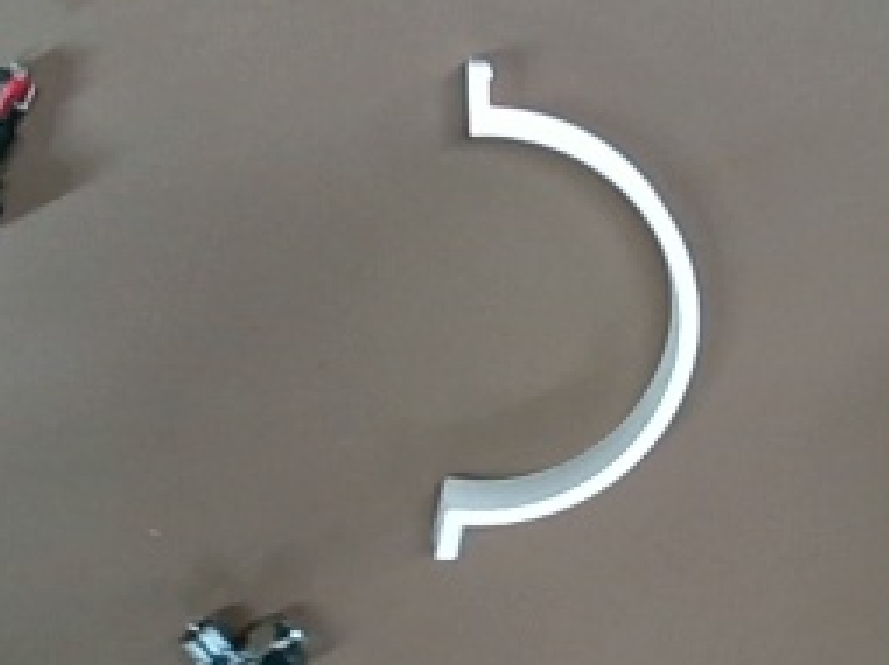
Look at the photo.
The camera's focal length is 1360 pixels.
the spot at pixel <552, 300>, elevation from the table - 0.0 cm
